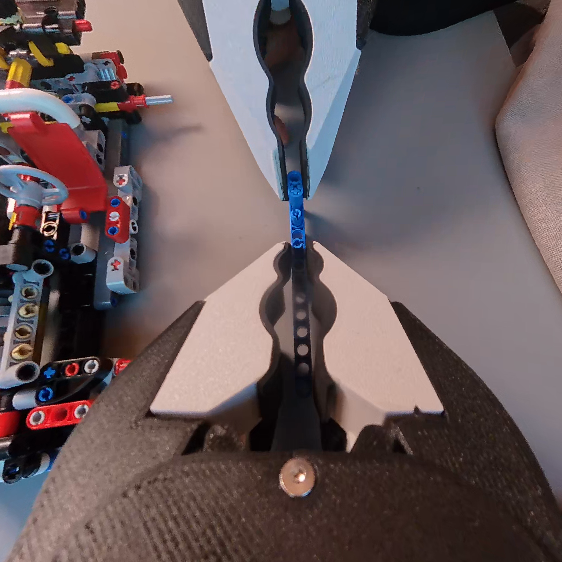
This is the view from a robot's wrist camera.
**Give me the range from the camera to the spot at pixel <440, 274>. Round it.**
roughly 0.15 m

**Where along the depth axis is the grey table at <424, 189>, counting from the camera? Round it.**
roughly 0.17 m

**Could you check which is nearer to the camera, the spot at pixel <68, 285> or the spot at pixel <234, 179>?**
the spot at pixel <68, 285>

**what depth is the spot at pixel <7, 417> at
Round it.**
roughly 0.12 m

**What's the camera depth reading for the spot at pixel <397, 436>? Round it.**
roughly 0.06 m

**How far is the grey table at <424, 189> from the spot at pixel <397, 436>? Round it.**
roughly 0.16 m

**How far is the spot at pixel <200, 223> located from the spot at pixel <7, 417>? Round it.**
roughly 0.11 m

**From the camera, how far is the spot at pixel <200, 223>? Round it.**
roughly 0.17 m

